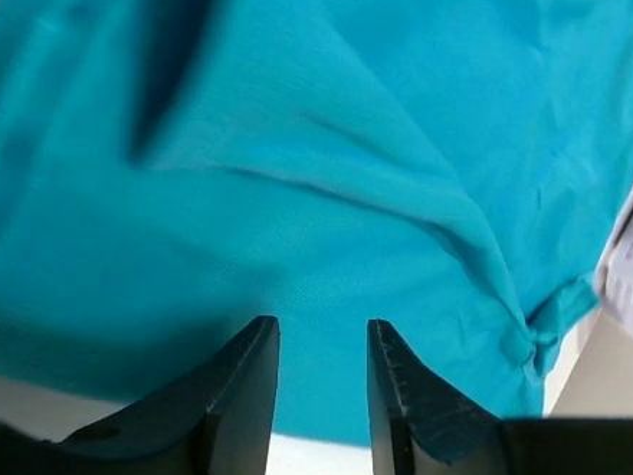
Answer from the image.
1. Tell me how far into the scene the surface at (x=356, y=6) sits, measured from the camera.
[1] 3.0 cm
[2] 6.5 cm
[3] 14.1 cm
3
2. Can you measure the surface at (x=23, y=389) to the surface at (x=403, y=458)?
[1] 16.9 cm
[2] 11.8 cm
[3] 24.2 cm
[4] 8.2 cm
4
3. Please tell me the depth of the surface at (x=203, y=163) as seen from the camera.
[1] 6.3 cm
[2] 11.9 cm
2
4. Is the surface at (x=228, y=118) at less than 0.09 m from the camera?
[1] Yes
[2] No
2
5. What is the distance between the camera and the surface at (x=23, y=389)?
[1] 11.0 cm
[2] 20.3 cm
1
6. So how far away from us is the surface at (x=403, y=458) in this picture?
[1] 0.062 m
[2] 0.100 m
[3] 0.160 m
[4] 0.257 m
1
